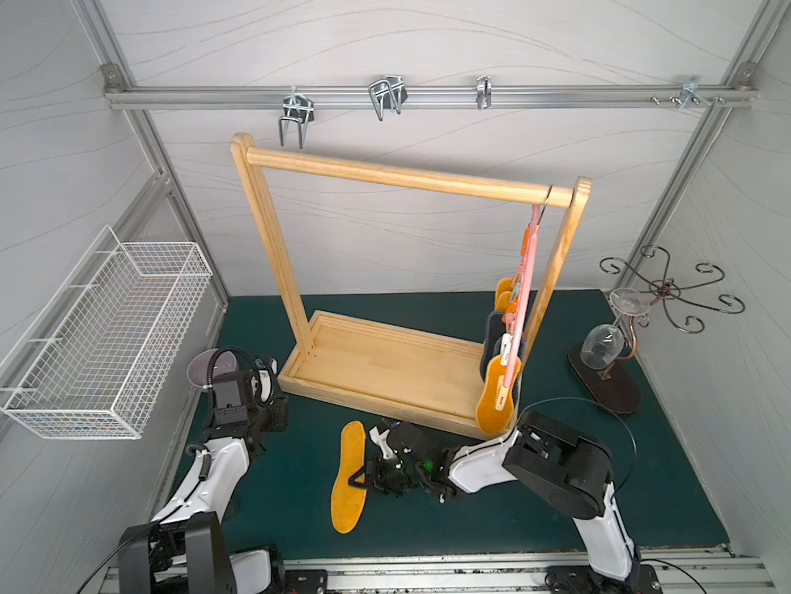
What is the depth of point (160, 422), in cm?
94.0
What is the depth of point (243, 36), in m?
0.765
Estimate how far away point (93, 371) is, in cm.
68.5
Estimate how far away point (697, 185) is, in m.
0.948
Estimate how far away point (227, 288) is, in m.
1.241
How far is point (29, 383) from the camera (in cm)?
58.5
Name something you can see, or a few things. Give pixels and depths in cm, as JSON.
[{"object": "white wire basket", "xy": [100, 354], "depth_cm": 70.3}, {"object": "metal glass holder stand", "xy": [619, 383], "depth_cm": 103.6}, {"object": "aluminium top rail", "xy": [668, 95], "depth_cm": 81.3}, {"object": "wine glass", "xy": [603, 346], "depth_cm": 87.0}]
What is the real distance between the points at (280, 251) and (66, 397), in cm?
42.3
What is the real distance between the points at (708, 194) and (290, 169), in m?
0.892
